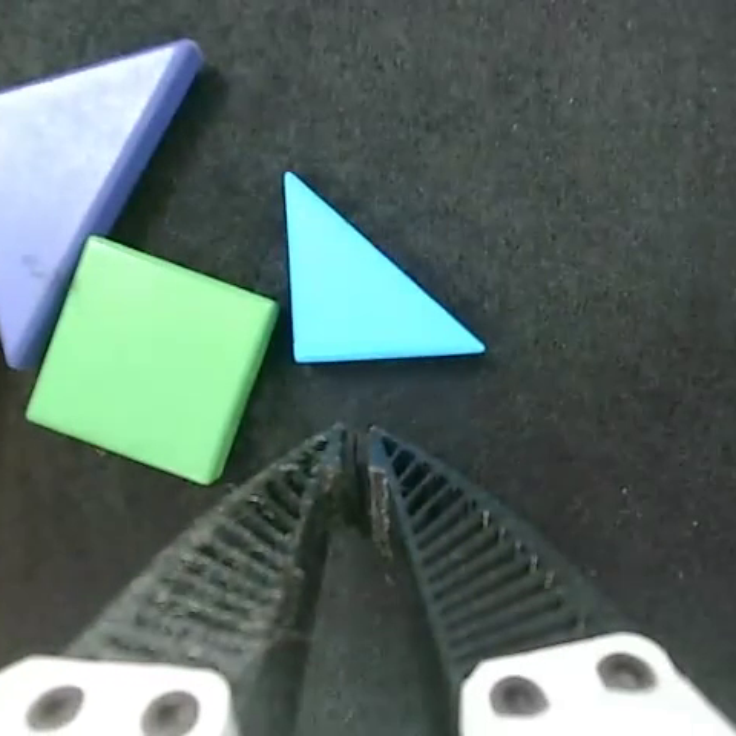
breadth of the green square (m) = 0.038
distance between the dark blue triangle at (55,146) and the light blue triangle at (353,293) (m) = 0.061
